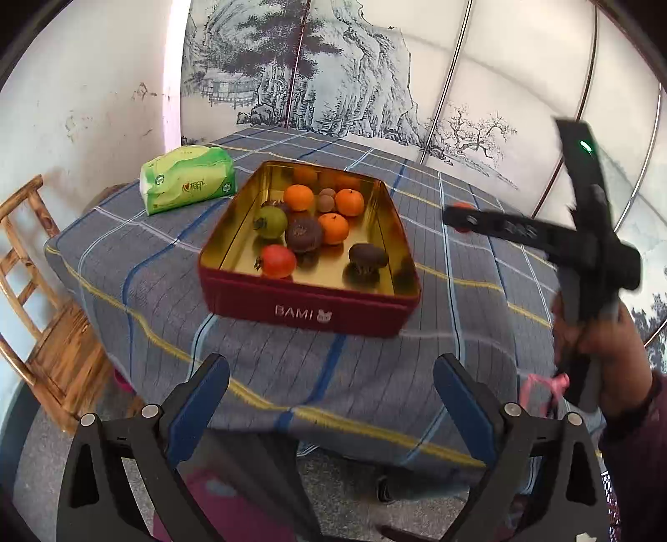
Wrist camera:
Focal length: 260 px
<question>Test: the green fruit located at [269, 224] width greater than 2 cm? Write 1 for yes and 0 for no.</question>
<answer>1</answer>
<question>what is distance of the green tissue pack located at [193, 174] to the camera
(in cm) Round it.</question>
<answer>Approximately 28 cm.</answer>
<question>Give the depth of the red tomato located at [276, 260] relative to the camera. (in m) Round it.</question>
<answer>It's about 0.22 m away.</answer>
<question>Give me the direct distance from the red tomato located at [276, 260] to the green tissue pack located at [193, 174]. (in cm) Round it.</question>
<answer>Best guess: 19 cm.</answer>
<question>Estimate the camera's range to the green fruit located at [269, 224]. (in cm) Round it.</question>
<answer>It's roughly 26 cm from the lens.</answer>
